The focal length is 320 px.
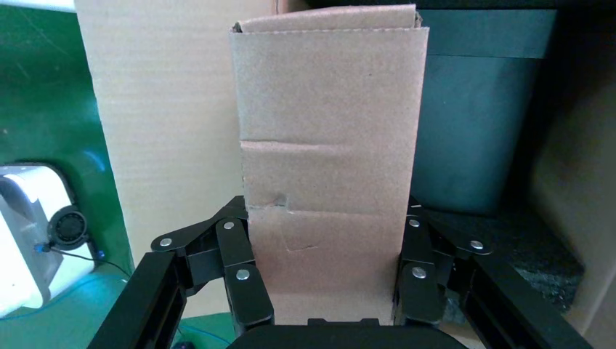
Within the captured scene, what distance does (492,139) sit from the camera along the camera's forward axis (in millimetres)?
324

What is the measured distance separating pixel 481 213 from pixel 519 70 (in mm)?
156

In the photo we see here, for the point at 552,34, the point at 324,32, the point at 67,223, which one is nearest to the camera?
the point at 324,32

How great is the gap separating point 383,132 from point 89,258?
1211 millimetres

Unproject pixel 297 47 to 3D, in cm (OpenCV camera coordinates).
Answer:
(-0.3, -3.8, 9.2)

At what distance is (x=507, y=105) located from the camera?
307mm

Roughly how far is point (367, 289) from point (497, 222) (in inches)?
11.76

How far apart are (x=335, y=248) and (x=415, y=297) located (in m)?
0.034

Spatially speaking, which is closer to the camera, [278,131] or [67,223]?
[278,131]

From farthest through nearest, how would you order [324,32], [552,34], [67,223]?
[67,223]
[552,34]
[324,32]

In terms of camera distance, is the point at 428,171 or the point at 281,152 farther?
the point at 428,171

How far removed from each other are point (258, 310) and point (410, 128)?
6.9 cm

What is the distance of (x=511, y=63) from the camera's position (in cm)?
29.0

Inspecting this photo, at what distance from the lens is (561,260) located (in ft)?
0.950

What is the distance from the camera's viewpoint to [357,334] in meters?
0.071

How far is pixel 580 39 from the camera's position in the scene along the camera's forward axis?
13.28 inches

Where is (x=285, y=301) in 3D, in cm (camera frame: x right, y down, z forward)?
(-0.9, 4.9, 12.6)

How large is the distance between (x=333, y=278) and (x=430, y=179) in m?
0.268

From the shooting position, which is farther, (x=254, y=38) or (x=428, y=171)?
(x=428, y=171)

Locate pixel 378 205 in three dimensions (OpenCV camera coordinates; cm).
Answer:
(2.4, 0.9, 10.8)

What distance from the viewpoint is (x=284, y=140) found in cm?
10.3

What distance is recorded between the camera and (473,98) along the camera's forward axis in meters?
0.309

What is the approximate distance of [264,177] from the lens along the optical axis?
10.8 cm
